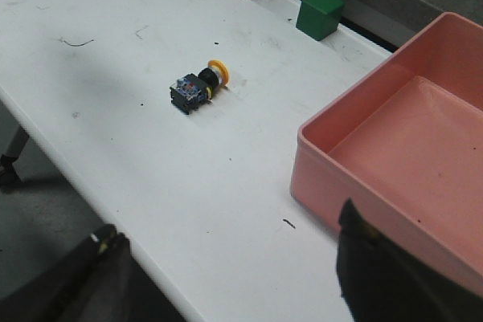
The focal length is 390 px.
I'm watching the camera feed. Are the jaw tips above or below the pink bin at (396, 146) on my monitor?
below
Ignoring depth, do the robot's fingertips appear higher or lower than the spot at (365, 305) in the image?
higher
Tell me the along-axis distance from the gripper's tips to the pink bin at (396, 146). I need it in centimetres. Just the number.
36.1
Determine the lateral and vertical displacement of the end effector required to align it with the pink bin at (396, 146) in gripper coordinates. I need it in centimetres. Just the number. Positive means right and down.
[+20.8, +10.7]
